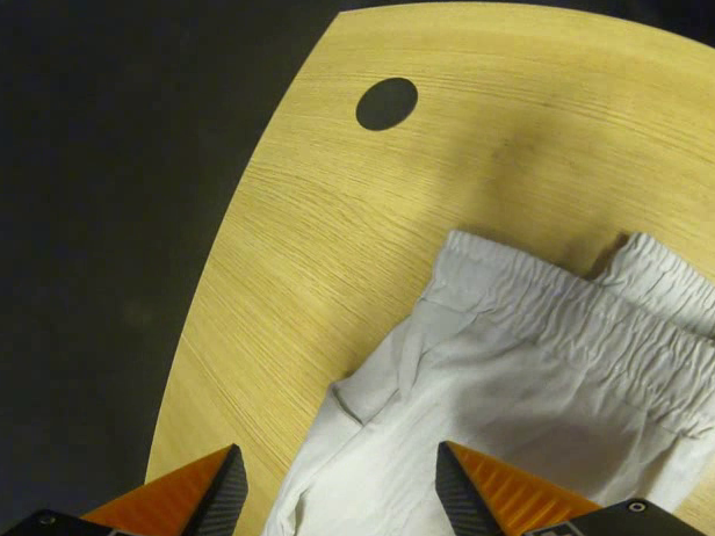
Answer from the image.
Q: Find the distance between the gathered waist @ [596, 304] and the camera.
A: 0.155m
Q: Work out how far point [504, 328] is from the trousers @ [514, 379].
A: 0.031m
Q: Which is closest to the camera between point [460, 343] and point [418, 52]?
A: point [460, 343]
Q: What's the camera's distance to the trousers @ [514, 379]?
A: 0.173m
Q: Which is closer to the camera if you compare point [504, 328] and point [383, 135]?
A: point [504, 328]
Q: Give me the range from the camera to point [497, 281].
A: 0.188m
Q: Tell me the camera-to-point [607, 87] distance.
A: 0.176m
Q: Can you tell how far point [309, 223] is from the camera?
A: 0.302m
